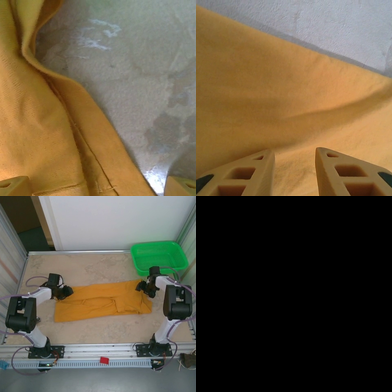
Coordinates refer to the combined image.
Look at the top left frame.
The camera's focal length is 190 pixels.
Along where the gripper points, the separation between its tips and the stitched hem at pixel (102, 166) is 0.8cm.
